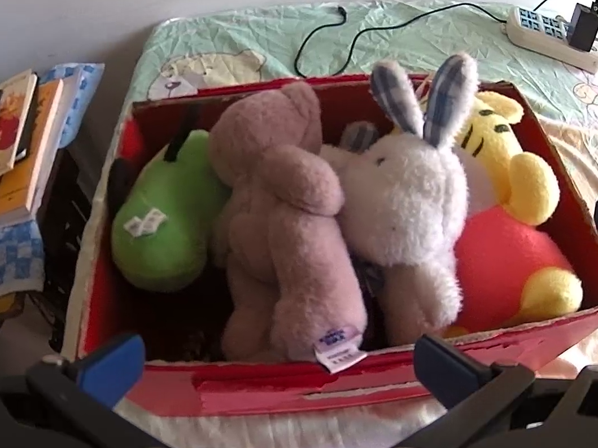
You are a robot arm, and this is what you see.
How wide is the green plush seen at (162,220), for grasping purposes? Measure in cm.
5.2 centimetres
